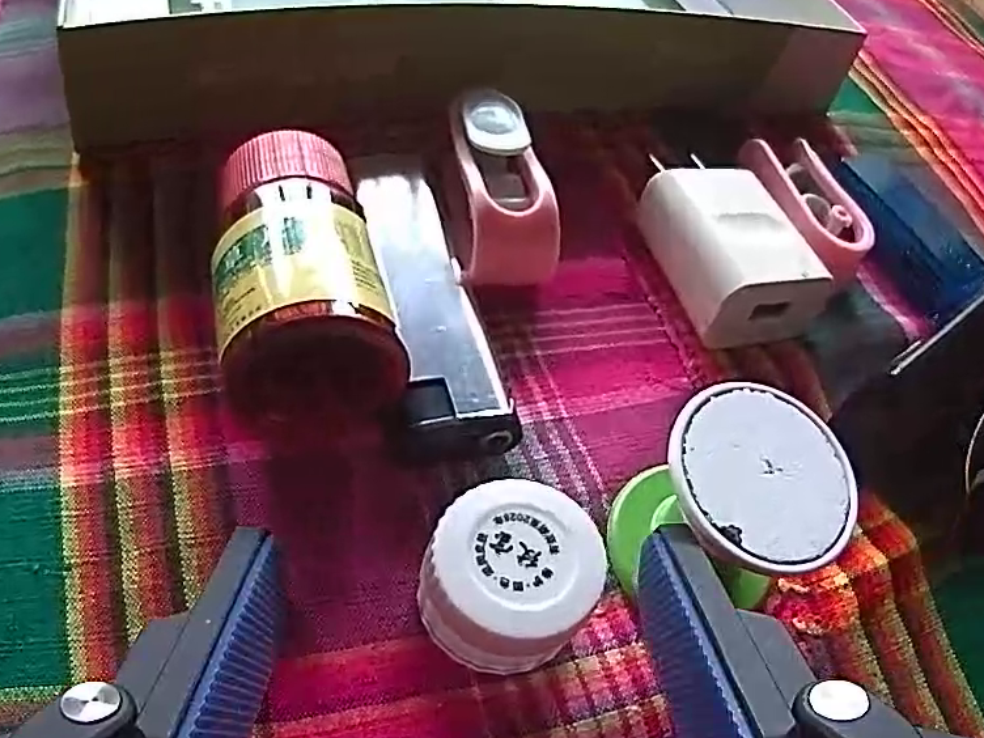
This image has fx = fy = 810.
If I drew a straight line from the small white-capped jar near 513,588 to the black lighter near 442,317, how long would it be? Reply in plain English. The estimated distance from the black lighter near 442,317 to the small white-capped jar near 513,588 is 5.9 cm.
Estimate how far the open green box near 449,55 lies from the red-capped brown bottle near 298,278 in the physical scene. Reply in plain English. Between the red-capped brown bottle near 298,278 and the open green box near 449,55, the distance is 9.3 cm.
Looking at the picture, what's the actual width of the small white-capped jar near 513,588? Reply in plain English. Width-wise, the small white-capped jar near 513,588 comes in at 2.6 cm.
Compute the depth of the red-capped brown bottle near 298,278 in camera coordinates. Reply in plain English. The range from the camera to the red-capped brown bottle near 298,278 is 12.6 cm.
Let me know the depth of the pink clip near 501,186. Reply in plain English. The estimated depth of the pink clip near 501,186 from the camera is 17.1 cm.
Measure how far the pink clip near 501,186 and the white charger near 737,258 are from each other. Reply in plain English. The direct distance between the pink clip near 501,186 and the white charger near 737,258 works out to 5.3 cm.
